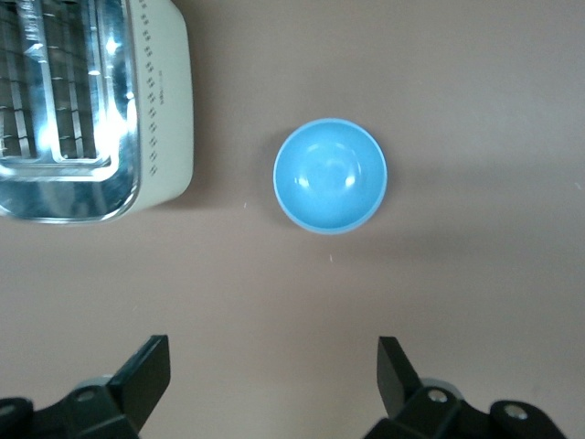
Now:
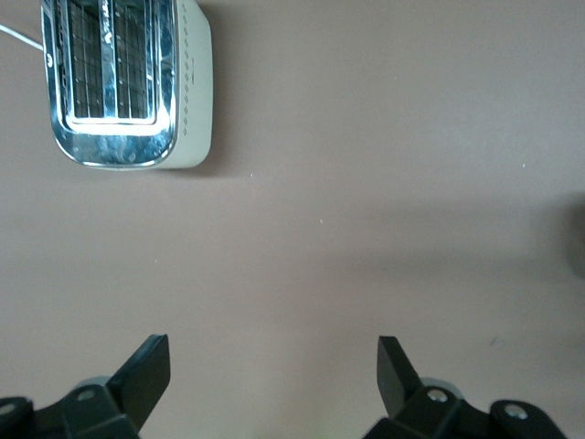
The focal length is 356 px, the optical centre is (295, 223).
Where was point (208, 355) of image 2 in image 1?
[204, 412]
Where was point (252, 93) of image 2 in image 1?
[243, 105]
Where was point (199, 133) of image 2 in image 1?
[176, 164]
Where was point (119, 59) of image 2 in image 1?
[57, 77]
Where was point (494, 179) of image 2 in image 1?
[541, 202]
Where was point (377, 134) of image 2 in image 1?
[399, 152]
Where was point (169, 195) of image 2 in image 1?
[147, 231]
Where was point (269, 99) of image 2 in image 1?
[263, 111]
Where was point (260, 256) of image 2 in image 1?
[259, 300]
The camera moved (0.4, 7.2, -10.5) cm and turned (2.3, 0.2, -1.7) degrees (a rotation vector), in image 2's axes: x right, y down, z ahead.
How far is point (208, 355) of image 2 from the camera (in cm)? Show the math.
In image 1: (204, 412)
Lens distortion: small
With the camera's turn undone = (204, 412) rotated by (-2.3, -0.2, 1.7) degrees = (195, 428)
Parallax in y = 428 - 355 = 73 px
Pixels from centre = 428 - 223 = 205 px
Depth = (focal length * move down - pixels from centre * move ahead) / parallax = (356 * 7.2 - 205 * (-10.5)) / 73 = (2563.2 - (-2152.5)) / 73 = 4715.7 / 73 = 64.6 cm
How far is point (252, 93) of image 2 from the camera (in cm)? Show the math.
In image 1: (243, 105)
Lens distortion: small
With the camera's turn undone = (243, 105) rotated by (-2.3, -0.2, 1.7) degrees = (246, 119)
Parallax in y = 119 - 93 = 26 px
Pixels from centre = 119 - 223 = -104 px
Depth = (focal length * move down - pixels from centre * move ahead) / parallax = (356 * 7.2 - (-104) * (-10.5)) / 26 = (2563.2 - 1092) / 26 = 1471.2 / 26 = 56.6 cm
